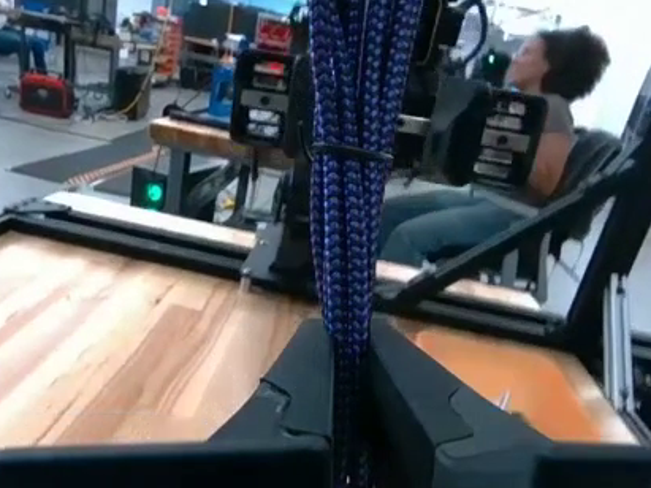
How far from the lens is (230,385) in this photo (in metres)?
0.460

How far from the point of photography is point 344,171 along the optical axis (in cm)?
9.3

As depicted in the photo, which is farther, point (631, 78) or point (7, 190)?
point (631, 78)

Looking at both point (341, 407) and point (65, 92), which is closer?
point (341, 407)

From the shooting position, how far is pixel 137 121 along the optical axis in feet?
17.689

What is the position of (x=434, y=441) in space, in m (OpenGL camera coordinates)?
(0.013, -0.023, -0.060)

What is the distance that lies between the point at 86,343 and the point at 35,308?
0.273 feet

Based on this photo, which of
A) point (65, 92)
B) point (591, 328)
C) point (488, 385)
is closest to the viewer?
point (488, 385)

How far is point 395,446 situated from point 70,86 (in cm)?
571.5

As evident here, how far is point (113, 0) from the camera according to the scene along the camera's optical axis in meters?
4.788

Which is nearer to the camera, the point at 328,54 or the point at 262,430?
the point at 262,430

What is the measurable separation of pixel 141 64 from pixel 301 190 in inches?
196.73

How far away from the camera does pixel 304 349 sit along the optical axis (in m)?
0.088

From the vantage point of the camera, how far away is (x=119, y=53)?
4947mm

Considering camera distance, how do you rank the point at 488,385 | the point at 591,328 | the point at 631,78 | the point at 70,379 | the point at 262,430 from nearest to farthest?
1. the point at 262,430
2. the point at 70,379
3. the point at 488,385
4. the point at 591,328
5. the point at 631,78

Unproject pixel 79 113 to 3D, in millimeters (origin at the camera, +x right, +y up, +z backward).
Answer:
(-2492, 1324, -5148)

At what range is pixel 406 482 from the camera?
2.65 inches

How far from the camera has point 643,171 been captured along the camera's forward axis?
58.8 centimetres

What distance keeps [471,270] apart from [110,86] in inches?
206.28

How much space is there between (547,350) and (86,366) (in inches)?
21.29

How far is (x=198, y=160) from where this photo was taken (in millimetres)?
2011

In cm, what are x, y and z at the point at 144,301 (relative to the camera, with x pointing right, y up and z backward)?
(-20.3, -6.5, -57.0)

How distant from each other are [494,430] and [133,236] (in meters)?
0.709
